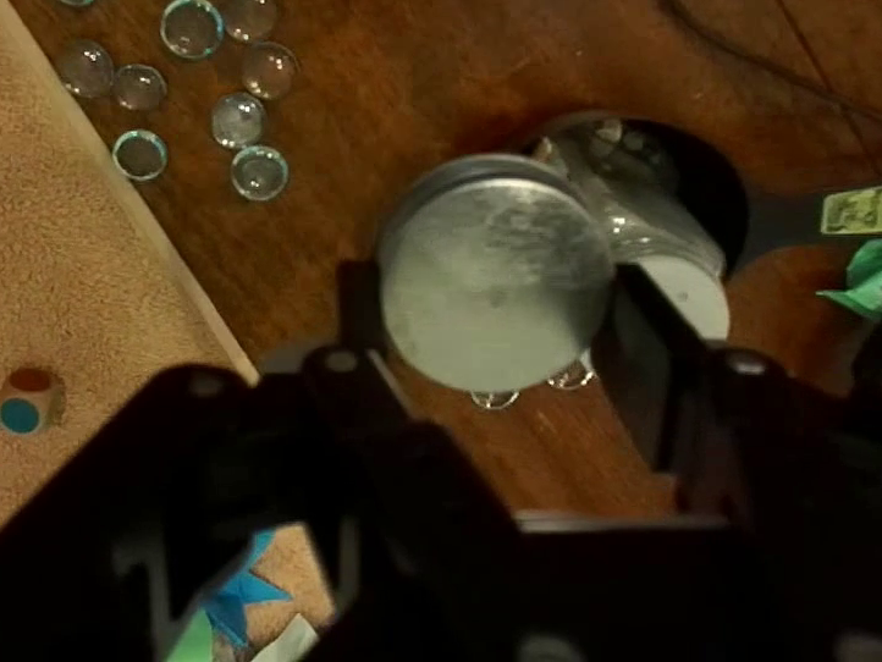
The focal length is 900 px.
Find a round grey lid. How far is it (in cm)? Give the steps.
Position in the image: (491, 250)
Endpoints: (483, 156), (508, 390)
Apparent size = sqrt((508 - 483)**2 + (390 - 156)**2) = 235 px
True size ~ 4.4 cm
Distance = focal length * true size / apparent size = 900 * 4.4 / 235 = 16.9 cm
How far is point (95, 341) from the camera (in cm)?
34.9
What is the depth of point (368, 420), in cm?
10.7
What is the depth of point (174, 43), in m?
0.306
